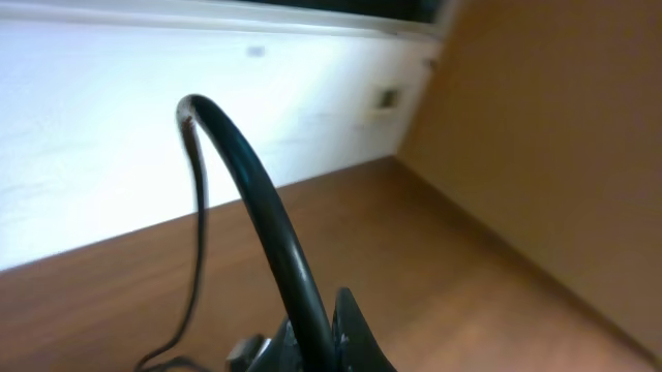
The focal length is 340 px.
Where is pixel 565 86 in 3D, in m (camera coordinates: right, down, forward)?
(0.523, -0.226, 0.746)

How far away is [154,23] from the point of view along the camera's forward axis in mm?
434

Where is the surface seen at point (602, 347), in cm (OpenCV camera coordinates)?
(57.3, 34.1, 70.4)

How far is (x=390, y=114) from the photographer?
95.5cm

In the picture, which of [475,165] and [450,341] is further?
[475,165]

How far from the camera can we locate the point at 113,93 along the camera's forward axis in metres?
0.449

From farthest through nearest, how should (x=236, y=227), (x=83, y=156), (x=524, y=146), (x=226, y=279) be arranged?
(x=524, y=146), (x=236, y=227), (x=226, y=279), (x=83, y=156)

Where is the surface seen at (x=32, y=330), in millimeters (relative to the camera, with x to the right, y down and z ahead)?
(-402, 193, 447)

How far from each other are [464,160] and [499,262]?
0.294m

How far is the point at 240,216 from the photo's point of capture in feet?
2.330

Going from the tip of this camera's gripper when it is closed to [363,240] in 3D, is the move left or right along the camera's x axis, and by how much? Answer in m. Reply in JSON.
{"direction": "right", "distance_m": 0.072}

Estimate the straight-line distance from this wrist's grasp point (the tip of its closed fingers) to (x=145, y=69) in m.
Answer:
0.485

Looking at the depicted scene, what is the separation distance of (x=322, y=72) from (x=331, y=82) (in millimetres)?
41

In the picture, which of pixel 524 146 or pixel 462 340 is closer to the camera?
pixel 462 340

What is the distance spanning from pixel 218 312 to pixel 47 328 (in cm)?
22.2

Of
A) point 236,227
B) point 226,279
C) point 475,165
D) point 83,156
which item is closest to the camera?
point 83,156

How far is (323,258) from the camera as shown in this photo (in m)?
0.681

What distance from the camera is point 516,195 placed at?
87.2 centimetres

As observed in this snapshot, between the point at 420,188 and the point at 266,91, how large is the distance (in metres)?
0.567

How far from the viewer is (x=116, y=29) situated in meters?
0.410

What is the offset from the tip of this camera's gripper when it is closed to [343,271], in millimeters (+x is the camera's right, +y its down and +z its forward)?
(25, 135, 577)

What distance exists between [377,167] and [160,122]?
643mm

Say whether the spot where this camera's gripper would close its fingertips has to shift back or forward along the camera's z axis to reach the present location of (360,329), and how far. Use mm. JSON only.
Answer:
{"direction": "back", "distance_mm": 26}

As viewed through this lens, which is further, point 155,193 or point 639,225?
point 639,225

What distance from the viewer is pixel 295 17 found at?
1.917 ft

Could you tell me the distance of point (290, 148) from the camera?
0.758 m

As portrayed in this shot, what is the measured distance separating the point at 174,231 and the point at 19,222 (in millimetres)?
221
